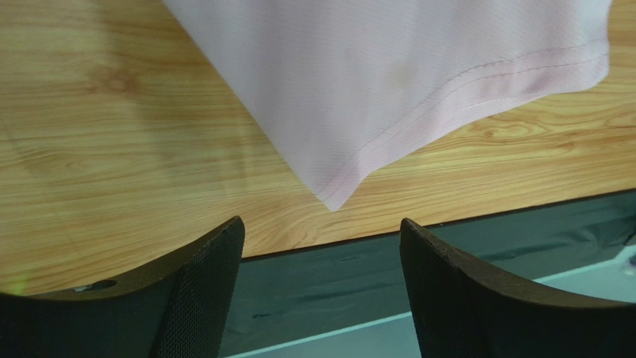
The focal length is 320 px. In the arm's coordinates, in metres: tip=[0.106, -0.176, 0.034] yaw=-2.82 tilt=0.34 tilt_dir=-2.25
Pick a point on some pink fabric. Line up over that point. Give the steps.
Pink fabric: pixel (358, 76)
Going straight down, the gripper lands at: (304, 182)
Gap right in the image ≈ 0.026 m
Gap up in the image ≈ 0.056 m
Image right, in the arm's axes = (cos(yaw), sin(yaw)) = (cos(-2.82), sin(-2.82)) = (-0.949, -0.316)
Image up, in the arm's axes = (-sin(yaw), cos(yaw)) = (0.316, -0.949)
Move = gap right * image right + gap up * image up = 0.026 * (-0.949, -0.316) + 0.056 * (0.316, -0.949) = (-0.007, -0.061) m
Goal = tip + move = (0.106, -0.176) + (-0.007, -0.061) = (0.099, -0.237) m
Distance to move = sqrt((-0.007)^2 + (-0.061)^2) = 0.061 m
Lined up before moving (within 0.02 m)? 0.061 >= 0.02, so no
